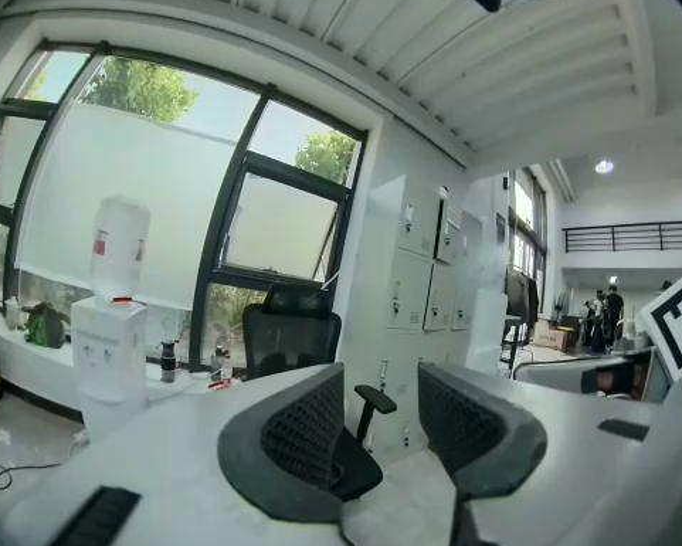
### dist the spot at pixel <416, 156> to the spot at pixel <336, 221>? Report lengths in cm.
96.8cm.

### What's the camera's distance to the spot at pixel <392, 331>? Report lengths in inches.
44.0in.

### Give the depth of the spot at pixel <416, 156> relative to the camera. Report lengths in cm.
173.0cm.

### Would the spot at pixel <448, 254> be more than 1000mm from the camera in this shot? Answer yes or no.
Yes.

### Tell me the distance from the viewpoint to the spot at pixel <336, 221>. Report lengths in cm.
174.9cm.

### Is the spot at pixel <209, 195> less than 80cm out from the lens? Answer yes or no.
No.

